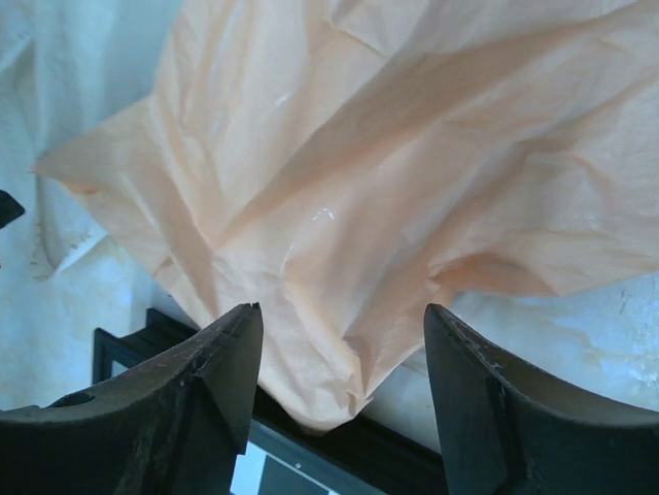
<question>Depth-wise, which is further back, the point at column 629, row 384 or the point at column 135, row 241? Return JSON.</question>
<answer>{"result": "point at column 135, row 241"}</answer>
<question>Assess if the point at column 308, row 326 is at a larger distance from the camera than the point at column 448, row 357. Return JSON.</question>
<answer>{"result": true}</answer>
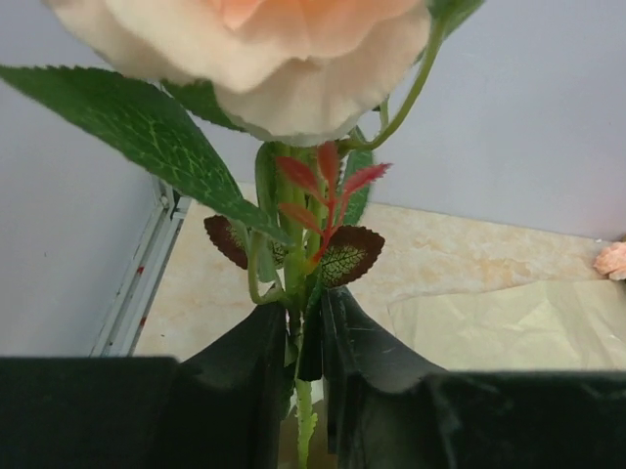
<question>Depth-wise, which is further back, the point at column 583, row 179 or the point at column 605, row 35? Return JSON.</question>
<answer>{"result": "point at column 583, row 179"}</answer>
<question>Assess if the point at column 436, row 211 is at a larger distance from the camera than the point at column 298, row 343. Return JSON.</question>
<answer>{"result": true}</answer>
